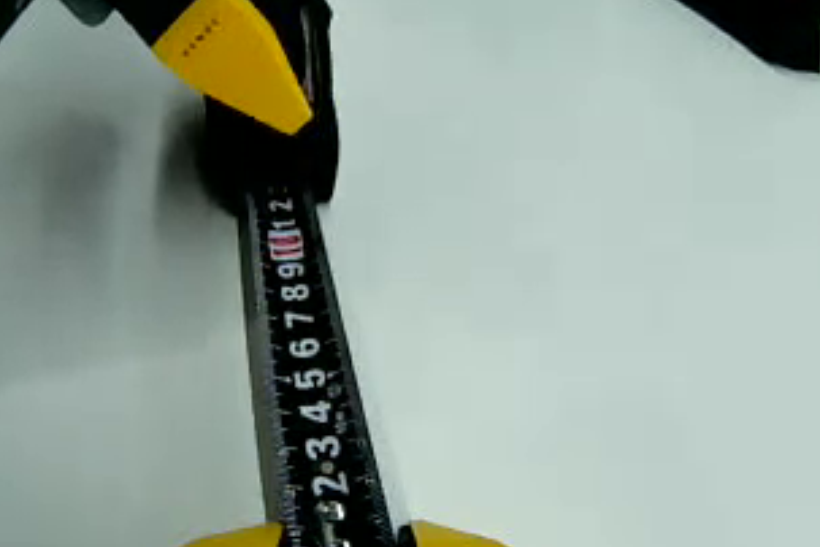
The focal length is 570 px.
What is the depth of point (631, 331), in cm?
16.8
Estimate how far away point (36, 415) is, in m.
0.145
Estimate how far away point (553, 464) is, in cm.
13.8
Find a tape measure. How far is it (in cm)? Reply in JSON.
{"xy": [315, 434], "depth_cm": 12.4}
